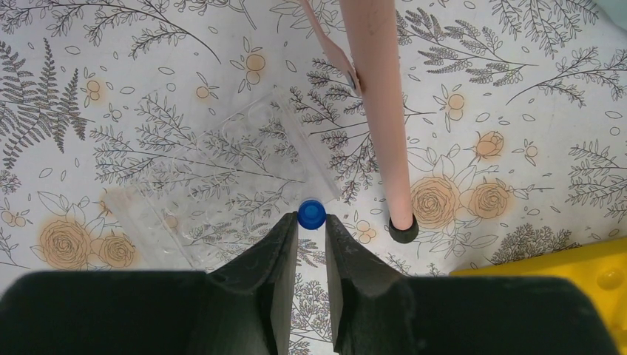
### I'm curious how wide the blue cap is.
Approximately 1.3 cm.

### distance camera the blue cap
Approximately 14.4 cm.

